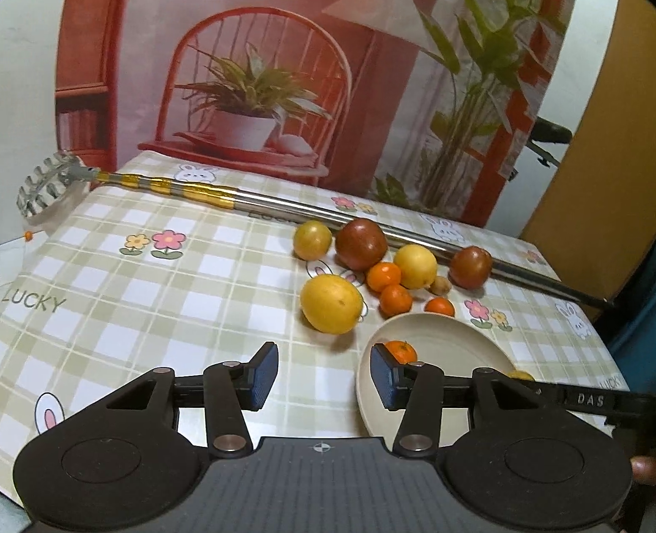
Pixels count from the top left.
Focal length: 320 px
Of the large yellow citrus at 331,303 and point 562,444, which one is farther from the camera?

The large yellow citrus at 331,303.

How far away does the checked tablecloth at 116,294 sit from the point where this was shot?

0.248 metres.

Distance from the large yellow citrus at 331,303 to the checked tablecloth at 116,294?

0.201 metres.

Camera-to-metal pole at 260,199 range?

0.399 metres.

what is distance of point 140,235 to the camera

0.318 metres.

